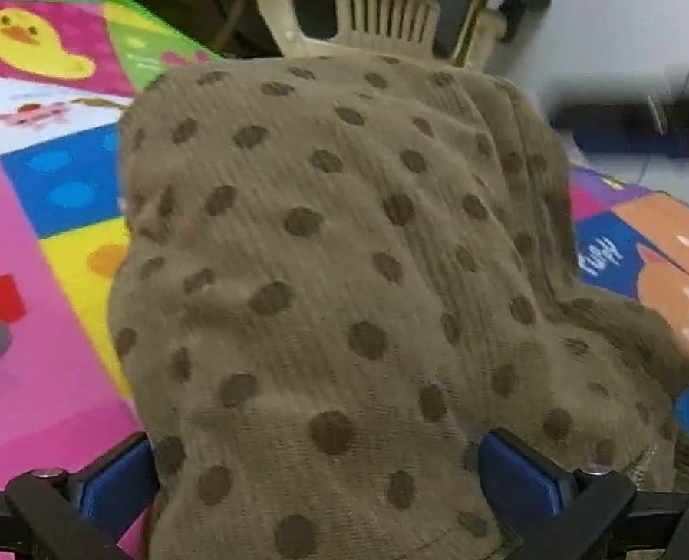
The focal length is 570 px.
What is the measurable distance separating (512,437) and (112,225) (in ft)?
0.646

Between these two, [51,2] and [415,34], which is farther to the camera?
[415,34]

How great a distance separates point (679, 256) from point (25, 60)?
1.973ft

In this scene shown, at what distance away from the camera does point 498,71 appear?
1.107m

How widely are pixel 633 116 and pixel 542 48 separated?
3.294 feet

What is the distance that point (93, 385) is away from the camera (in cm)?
17.9

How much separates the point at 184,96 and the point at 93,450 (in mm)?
115

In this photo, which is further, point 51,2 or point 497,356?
point 51,2

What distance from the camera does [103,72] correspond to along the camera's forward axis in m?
0.535

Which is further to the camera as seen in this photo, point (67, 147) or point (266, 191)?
point (67, 147)

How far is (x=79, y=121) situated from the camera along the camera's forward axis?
0.320 metres

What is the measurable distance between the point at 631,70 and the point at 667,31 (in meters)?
0.099

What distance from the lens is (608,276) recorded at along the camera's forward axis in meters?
0.336

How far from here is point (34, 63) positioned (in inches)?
18.48

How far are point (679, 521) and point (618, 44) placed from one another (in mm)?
974

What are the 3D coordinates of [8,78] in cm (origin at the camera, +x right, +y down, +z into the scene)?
(-28.2, -17.4, 40.7)

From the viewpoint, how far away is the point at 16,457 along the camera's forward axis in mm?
150

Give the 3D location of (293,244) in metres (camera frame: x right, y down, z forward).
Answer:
(-0.013, -0.009, 0.144)

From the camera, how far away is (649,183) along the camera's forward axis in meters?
0.827

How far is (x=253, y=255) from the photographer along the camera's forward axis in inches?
5.67

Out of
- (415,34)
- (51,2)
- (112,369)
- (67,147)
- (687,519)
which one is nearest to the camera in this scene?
(687,519)

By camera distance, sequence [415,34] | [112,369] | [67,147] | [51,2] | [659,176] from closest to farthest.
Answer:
[112,369]
[67,147]
[51,2]
[659,176]
[415,34]

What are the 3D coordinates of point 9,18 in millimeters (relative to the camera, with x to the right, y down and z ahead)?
(-337, -273, 473)
